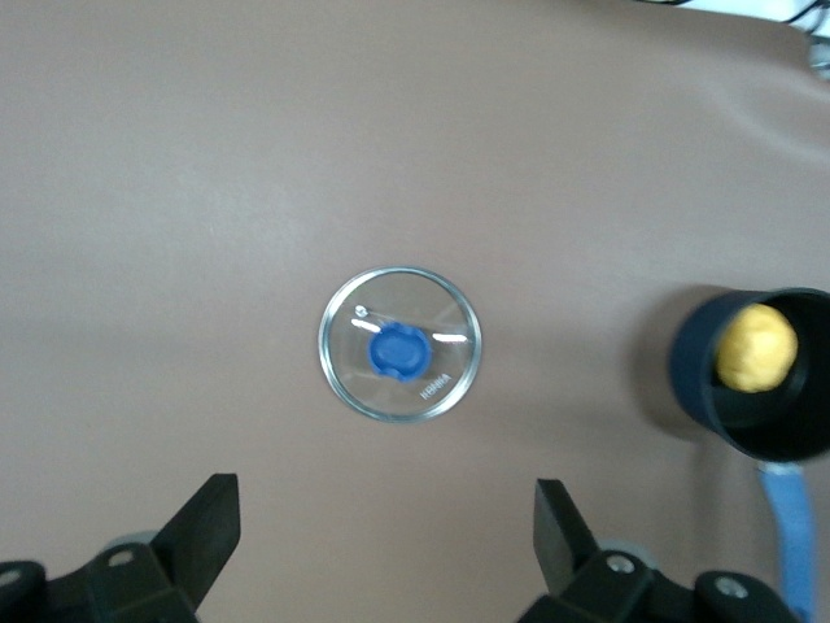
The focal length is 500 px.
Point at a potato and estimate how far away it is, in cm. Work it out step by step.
Position in the image: (759, 344)
Endpoints: (737, 390), (777, 311)
Size in the image = √((777 - 737)² + (390 - 311)²) = 89 px
Real size ≈ 8.7 cm
Depth = focal length × real size / size in the image = 500 × 8.7 / 89 = 48.9 cm
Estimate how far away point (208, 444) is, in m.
0.552
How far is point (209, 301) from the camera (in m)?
0.544
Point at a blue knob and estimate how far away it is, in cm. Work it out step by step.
Position in the image: (398, 347)
Endpoints: (369, 341), (430, 361)
Size in the image = √((430 - 369)² + (361 - 341)²) = 64 px
Real size ≈ 6.1 cm
Depth = focal length × real size / size in the image = 500 × 6.1 / 64 = 47.7 cm
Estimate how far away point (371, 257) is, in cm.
54.7
